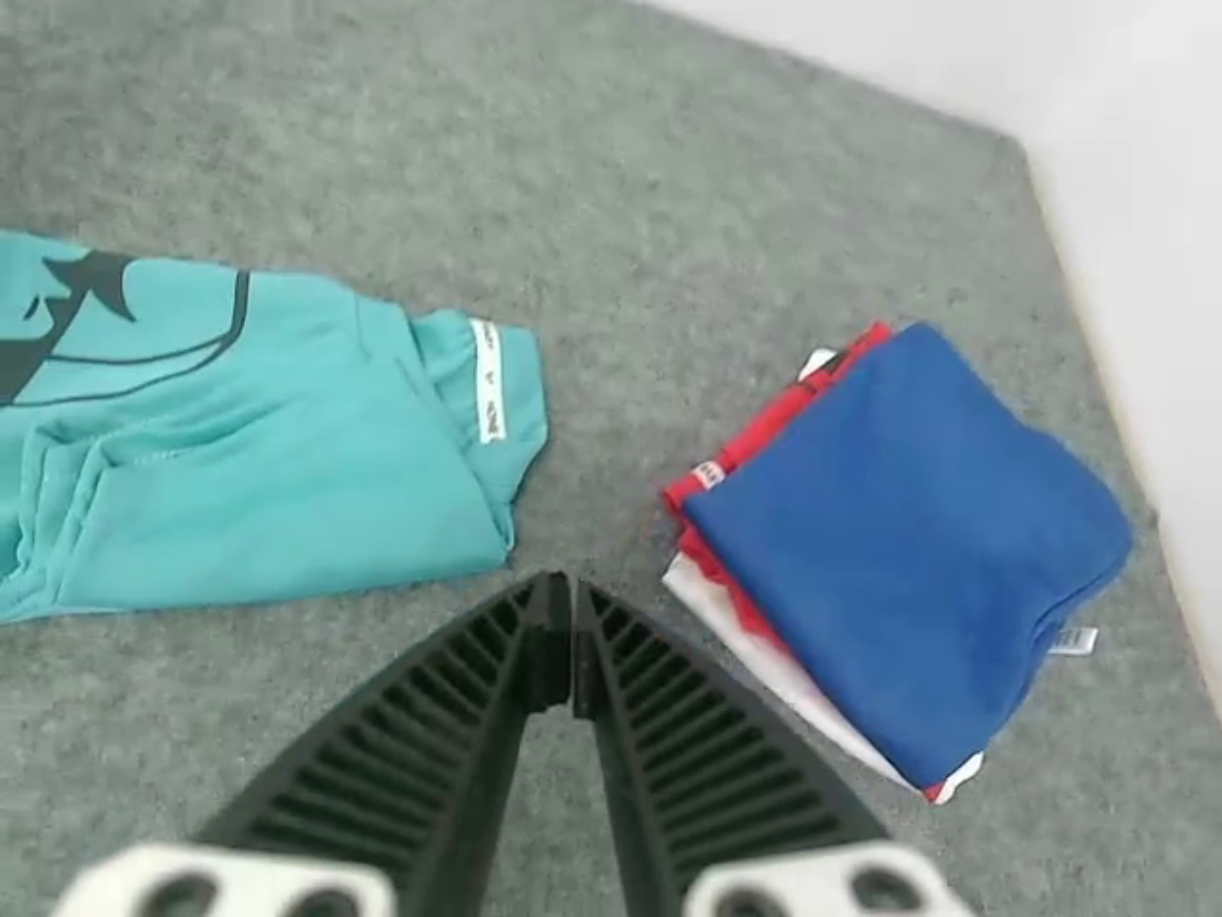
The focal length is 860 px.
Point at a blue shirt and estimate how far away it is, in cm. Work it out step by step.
Pixel: (905, 535)
Endpoints: (810, 406), (1034, 671)
Size in the image = sqrt((1034 - 810)**2 + (671 - 406)**2) = 347 px
Physical size ~ 13.6 cm
Distance from the camera = focal length * physical size / size in the image = 860 * 13.6 / 347 = 33.7 cm
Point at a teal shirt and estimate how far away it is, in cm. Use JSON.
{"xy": [247, 461], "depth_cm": 29.8}
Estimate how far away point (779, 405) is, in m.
0.391
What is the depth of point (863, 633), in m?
0.318
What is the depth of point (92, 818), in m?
0.248
